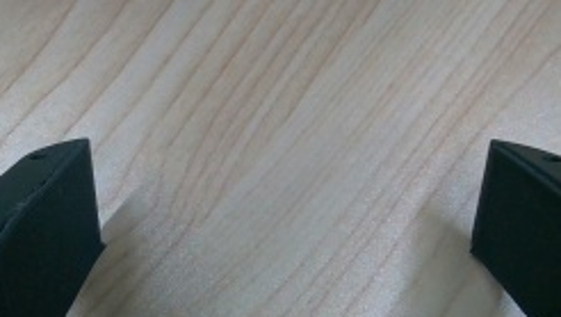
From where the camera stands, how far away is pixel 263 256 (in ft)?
0.33

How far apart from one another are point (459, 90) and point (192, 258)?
0.07 m

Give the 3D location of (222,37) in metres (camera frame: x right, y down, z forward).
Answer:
(-0.015, -0.031, 0.125)

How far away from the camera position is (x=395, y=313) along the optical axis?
0.10 metres

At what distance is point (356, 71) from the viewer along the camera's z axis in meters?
0.12

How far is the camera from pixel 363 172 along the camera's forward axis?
0.11 m

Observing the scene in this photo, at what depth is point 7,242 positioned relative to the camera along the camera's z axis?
6.1 cm

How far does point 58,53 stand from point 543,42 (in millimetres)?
123

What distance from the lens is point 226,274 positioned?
9.9 cm

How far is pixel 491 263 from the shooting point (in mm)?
99

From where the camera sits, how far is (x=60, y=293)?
0.07 metres

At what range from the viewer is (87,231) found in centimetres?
9.1

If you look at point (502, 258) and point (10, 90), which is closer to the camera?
point (502, 258)

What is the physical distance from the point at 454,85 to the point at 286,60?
4.1 centimetres

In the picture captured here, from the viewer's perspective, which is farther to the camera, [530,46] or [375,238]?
[530,46]

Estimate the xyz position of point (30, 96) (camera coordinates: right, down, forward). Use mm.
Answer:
(-60, -15, 114)

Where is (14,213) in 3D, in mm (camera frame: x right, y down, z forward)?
(-36, 7, 64)

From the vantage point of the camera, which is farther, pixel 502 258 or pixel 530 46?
pixel 530 46

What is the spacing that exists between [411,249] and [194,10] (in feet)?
0.26

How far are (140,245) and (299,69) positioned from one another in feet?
0.18

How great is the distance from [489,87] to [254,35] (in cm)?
5.9
